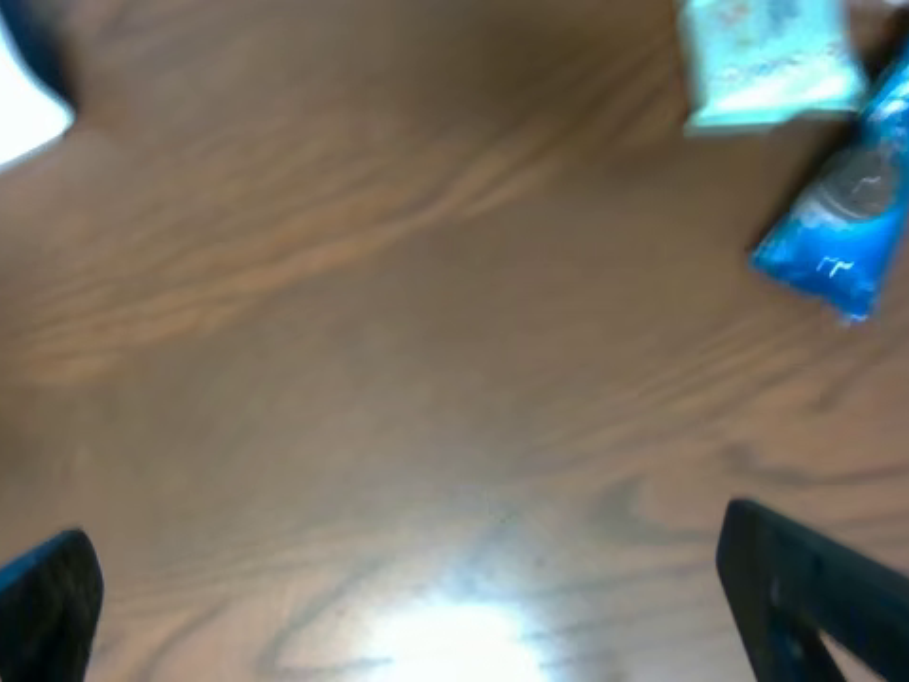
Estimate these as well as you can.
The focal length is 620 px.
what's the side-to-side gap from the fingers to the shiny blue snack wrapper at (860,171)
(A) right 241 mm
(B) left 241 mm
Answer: A
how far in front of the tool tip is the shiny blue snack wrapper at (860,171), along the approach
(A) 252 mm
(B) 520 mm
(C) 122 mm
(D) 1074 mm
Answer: A
